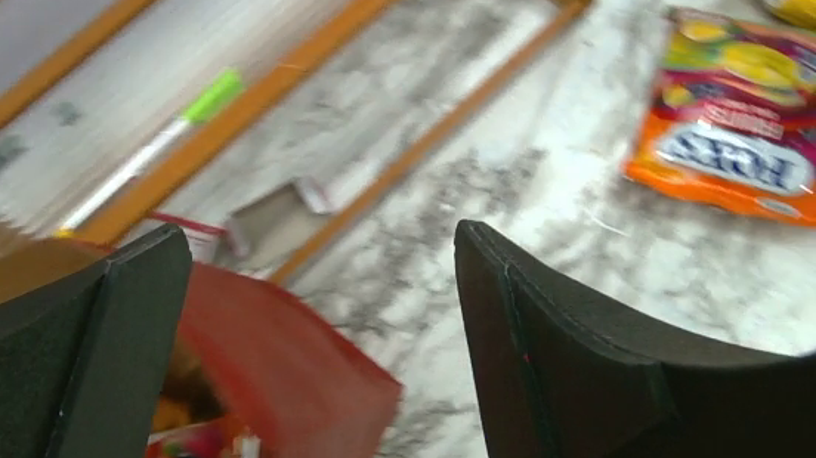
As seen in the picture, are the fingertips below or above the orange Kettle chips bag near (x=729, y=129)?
Below
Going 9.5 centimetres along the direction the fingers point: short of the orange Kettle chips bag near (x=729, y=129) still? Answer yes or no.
Yes
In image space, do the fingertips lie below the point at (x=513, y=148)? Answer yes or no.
Yes
